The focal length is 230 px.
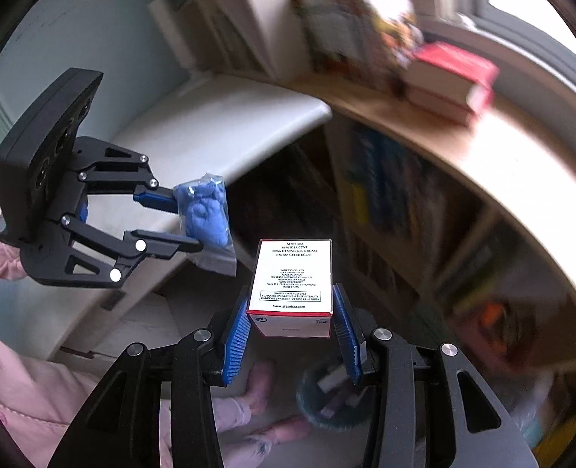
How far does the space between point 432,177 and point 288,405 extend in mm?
885

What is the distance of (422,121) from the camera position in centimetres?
23.1

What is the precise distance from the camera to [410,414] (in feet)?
0.136

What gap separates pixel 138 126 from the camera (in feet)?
1.745

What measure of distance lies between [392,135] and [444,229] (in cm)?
16.2

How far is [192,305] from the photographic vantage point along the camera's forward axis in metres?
1.038

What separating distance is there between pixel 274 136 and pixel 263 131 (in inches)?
0.96

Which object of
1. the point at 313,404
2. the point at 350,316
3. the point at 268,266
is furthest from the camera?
the point at 313,404

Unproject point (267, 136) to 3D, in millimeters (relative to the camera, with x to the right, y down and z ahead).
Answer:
(-26, -124, 273)

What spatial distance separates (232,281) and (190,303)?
0.264 metres

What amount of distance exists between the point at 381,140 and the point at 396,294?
0.646m

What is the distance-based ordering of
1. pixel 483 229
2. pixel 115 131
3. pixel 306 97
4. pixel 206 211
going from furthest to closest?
pixel 115 131 → pixel 306 97 → pixel 483 229 → pixel 206 211

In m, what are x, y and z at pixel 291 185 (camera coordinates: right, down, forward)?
(0.014, -0.173, 0.803)

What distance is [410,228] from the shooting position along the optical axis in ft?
1.578

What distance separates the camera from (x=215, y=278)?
1075mm

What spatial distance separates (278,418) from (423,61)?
107.8 centimetres

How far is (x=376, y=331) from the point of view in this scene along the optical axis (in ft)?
0.260

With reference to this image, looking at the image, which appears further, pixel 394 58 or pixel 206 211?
pixel 394 58

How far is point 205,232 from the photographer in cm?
15.5

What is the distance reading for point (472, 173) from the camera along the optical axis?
0.583ft

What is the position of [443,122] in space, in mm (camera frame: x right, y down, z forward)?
(201, -146, 223)

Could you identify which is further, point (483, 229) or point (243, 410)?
point (243, 410)

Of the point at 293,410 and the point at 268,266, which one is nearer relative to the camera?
the point at 268,266
